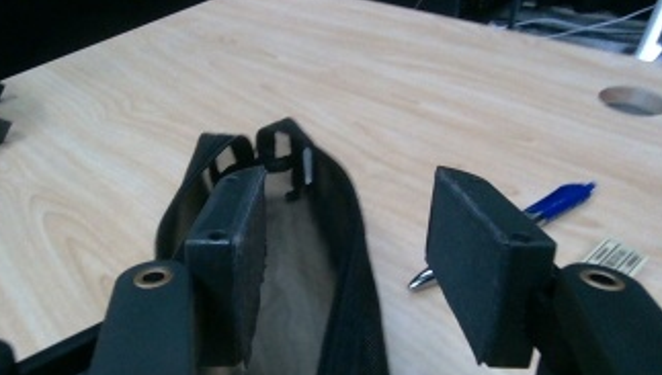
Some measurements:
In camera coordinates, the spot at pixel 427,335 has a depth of 0.228m.
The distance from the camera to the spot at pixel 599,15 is 1.876m.
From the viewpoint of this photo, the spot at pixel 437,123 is 0.372m away.
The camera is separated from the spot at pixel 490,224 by 0.080m.
